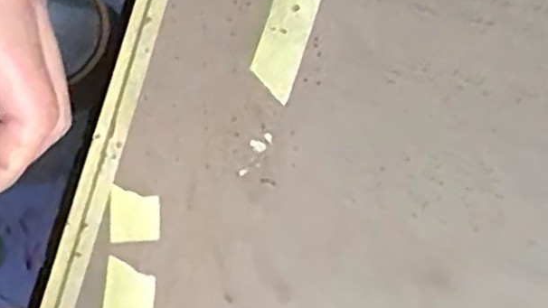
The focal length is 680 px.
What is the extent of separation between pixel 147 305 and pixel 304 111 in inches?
4.06

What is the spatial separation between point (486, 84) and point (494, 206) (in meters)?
0.054

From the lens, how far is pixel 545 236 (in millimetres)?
276

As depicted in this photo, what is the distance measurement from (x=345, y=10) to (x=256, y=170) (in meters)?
0.083

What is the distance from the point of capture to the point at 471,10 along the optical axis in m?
0.303

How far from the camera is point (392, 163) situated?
286mm

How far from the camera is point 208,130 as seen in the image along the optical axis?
293 mm

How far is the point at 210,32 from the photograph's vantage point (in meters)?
0.300

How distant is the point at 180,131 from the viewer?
0.962 feet

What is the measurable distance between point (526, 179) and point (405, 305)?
7.4 centimetres

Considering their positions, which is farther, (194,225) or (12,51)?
(194,225)

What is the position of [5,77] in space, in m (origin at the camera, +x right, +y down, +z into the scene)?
(-0.092, -0.026, 0.239)

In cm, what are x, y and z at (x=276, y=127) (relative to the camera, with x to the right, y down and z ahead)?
(0.1, -1.1, 29.0)

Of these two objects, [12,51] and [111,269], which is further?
[111,269]

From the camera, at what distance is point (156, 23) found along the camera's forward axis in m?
0.300

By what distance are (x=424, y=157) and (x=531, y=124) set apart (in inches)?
1.94

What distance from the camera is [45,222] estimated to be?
417 millimetres

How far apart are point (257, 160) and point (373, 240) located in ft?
0.195

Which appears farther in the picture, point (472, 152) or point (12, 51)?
point (472, 152)

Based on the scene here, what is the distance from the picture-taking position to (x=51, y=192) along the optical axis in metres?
0.420

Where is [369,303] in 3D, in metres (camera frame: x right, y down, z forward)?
(0.039, 0.061, 0.274)
